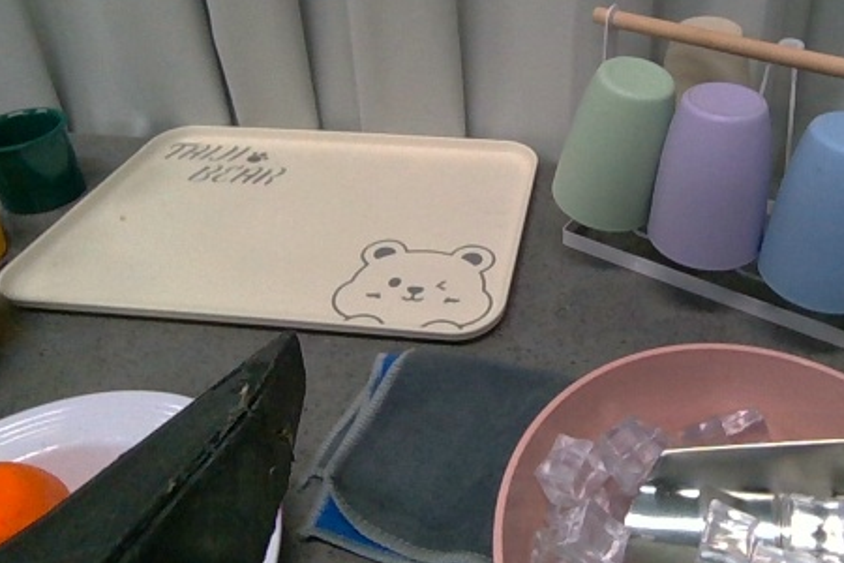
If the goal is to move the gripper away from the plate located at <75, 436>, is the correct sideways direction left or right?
Right.
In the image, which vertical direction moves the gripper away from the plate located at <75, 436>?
Up.
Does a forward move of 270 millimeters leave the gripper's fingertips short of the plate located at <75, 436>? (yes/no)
No.
